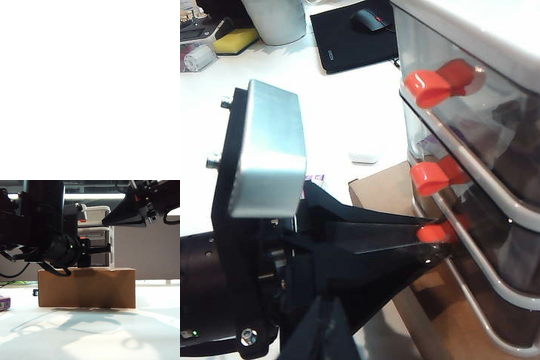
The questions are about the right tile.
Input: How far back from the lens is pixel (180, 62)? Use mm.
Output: 836mm
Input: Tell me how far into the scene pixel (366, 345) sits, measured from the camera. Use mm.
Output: 285mm
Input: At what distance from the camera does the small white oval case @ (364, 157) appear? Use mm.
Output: 454mm
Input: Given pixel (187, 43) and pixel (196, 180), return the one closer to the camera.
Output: Pixel (196, 180)
